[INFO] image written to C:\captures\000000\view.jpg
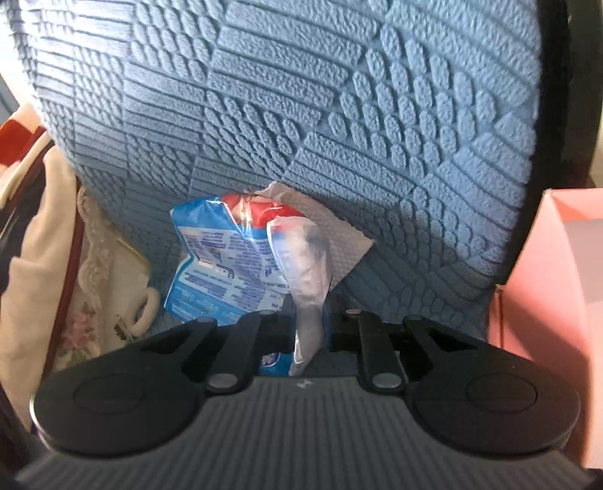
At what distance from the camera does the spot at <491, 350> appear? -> About 2.4 inches
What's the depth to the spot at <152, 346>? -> About 2.7 inches
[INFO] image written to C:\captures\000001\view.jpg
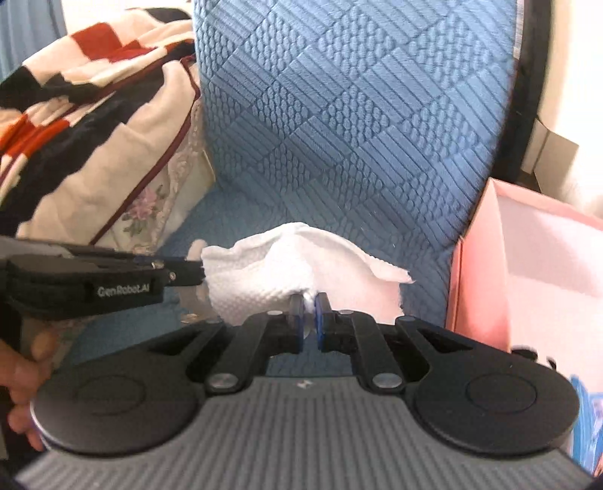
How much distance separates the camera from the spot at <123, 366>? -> About 2.1 inches
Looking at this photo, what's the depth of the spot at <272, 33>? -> About 9.9 inches
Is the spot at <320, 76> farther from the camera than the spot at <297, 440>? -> Yes
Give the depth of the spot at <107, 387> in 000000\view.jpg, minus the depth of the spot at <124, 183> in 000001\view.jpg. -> -8.5 inches
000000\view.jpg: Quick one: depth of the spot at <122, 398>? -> About 1.7 inches
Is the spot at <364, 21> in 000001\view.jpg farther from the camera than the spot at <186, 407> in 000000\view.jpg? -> Yes
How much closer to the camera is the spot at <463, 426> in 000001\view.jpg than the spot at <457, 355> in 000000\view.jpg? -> 0.9 inches
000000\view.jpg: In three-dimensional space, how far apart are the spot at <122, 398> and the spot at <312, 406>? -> About 1.6 inches
